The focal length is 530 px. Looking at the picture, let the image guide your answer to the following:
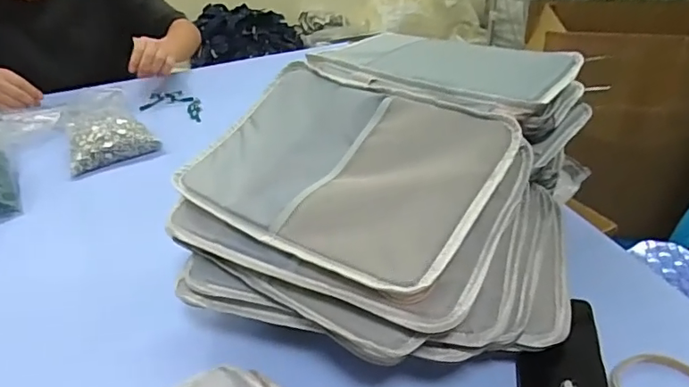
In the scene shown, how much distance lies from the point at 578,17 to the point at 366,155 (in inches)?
62.84

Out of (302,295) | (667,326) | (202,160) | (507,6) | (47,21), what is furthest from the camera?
(507,6)

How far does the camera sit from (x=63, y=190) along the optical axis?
83.1 centimetres

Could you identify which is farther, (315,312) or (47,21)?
(47,21)

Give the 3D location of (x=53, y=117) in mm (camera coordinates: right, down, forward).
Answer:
(-548, -144, 989)

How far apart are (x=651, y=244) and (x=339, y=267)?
0.832m

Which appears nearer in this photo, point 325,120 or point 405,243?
point 405,243

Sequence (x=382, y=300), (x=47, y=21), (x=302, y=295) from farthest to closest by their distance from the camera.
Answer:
(x=47, y=21), (x=302, y=295), (x=382, y=300)

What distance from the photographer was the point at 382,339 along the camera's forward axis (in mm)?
424

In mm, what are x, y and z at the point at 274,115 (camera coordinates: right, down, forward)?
(-77, -85, 575)

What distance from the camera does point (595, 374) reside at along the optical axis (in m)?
0.494

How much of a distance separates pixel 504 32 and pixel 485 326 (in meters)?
2.401

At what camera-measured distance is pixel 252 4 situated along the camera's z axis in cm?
217.0

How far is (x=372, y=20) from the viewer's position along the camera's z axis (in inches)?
95.72

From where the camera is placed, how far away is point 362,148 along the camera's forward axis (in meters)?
0.529

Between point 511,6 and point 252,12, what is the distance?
1206 mm

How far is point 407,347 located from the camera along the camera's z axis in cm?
41.7

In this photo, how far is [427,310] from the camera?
0.399 metres

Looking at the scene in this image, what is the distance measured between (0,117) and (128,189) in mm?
371

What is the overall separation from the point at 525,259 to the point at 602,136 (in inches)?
54.08

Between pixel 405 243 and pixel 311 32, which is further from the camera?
pixel 311 32

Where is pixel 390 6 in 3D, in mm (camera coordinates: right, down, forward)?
(212, -862, 2424)

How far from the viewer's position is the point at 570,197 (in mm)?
1184
